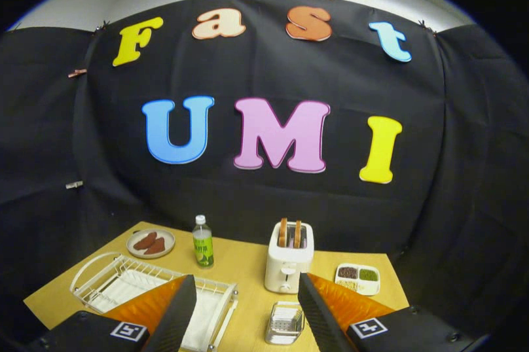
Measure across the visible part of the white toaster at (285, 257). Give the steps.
True span ≈ 11.7 cm
Edge pixels: (267, 255), (312, 260)
Span in the image = √((312 − 267)² + (260 − 255)²) = 45 px
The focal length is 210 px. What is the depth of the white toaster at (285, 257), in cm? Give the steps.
Distance from the camera = focal length × true span ÷ span in the image = 210 × 11.7 ÷ 45 = 54.6 cm
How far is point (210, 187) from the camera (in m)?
0.880
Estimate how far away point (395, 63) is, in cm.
60.7
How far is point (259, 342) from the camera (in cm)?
38.8
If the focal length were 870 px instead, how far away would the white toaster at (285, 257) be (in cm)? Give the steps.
Distance from the camera = focal length × true span ÷ span in the image = 870 × 11.7 ÷ 45 = 226.2 cm
